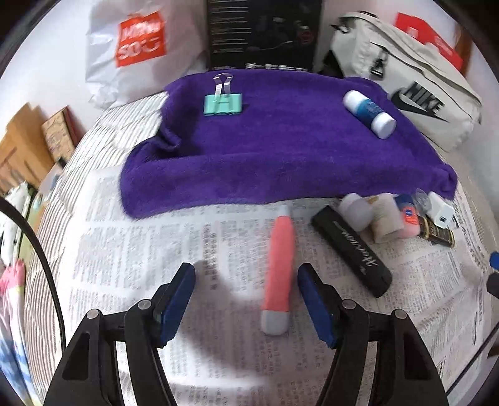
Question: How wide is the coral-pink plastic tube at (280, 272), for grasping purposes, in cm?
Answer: Probably around 1.6 cm.

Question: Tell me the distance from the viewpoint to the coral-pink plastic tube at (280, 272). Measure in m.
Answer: Its depth is about 0.112 m.

